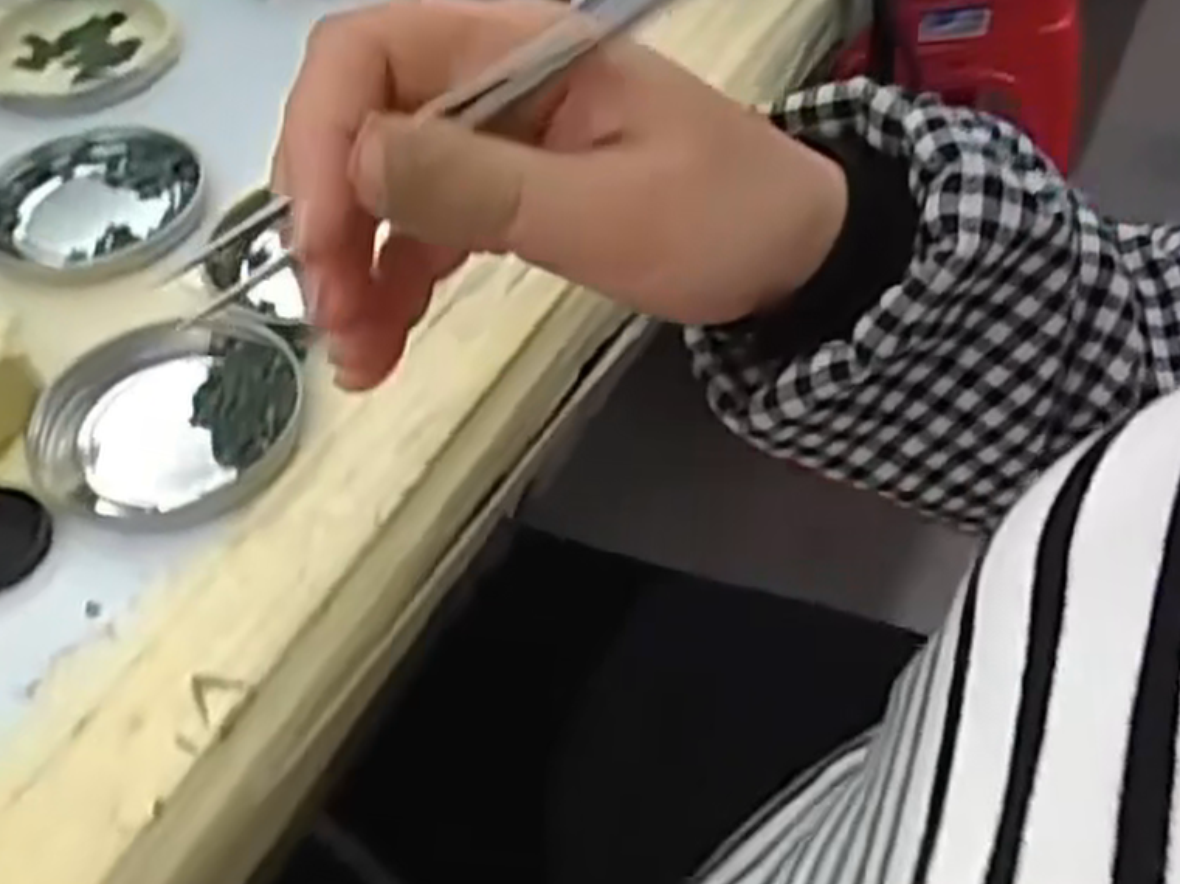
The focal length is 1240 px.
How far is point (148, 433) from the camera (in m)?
0.378
